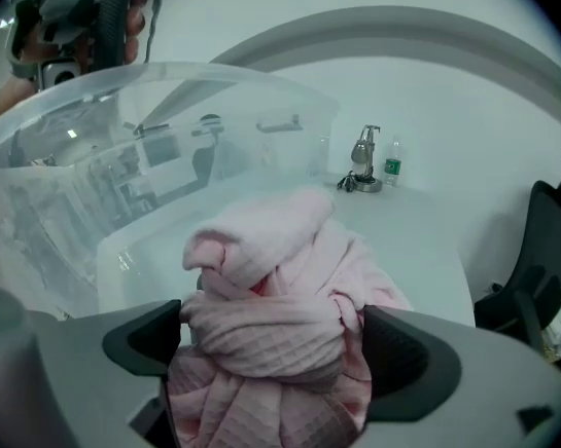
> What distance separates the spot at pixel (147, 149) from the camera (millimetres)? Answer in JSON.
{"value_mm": 363}
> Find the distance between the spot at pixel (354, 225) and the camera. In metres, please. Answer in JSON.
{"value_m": 0.414}
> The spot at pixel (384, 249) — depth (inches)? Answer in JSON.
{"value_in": 13.0}
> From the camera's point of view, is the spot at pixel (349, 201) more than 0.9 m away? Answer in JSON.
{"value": false}
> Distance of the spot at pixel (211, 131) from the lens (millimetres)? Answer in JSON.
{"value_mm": 489}
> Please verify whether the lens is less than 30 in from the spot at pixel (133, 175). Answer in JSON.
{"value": true}
